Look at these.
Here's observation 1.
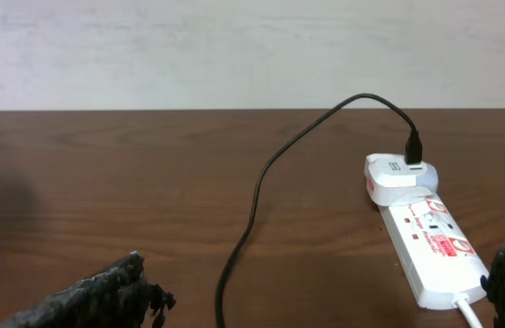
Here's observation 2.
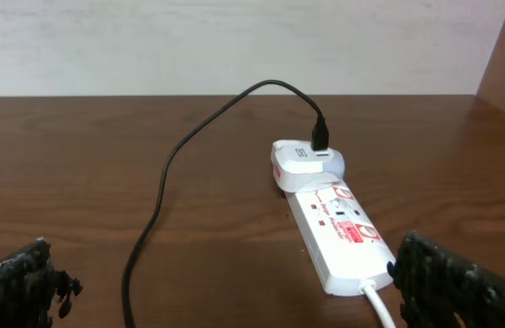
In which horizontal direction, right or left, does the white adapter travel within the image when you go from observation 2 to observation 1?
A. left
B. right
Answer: B.
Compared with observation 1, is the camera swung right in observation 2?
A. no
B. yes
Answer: B.
